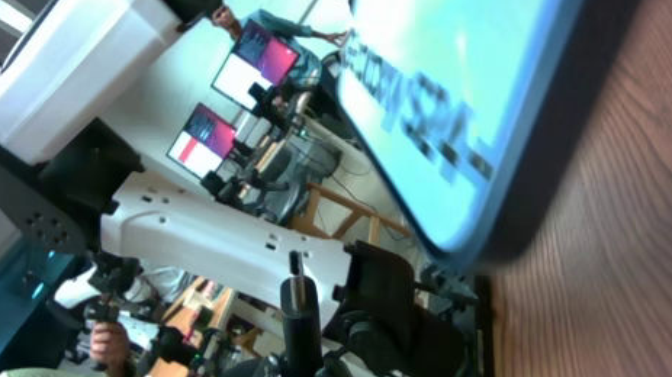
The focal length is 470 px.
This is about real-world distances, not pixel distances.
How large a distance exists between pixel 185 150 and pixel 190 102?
49.6cm

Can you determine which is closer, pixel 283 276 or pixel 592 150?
pixel 283 276

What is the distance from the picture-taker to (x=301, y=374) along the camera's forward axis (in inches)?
3.20

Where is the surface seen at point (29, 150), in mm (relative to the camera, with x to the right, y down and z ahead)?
(-214, -27, 321)

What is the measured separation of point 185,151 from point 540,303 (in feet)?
9.966

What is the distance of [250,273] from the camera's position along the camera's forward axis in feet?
1.230

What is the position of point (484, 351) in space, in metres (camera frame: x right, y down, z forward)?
(0.139, 0.154, 0.440)

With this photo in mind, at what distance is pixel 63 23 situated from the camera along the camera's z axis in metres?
0.258

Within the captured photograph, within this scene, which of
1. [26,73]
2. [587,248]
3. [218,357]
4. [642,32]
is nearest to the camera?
[26,73]

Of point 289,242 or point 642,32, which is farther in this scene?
point 642,32

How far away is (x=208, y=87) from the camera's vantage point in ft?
11.362

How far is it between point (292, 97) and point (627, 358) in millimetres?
2821

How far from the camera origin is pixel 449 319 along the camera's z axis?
49.5 centimetres

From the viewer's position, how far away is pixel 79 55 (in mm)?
268

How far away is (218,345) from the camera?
161.1cm

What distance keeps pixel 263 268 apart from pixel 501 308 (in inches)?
9.94

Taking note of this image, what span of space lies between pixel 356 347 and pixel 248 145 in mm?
2601

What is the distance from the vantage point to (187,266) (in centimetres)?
37.7

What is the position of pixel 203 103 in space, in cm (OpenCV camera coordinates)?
(-95.2, -60.8, 337.8)

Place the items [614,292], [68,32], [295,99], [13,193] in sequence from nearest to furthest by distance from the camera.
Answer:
[68,32], [13,193], [614,292], [295,99]

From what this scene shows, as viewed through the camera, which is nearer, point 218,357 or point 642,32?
point 642,32

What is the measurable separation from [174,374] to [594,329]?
153.2 cm

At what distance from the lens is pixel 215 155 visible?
314.3 cm
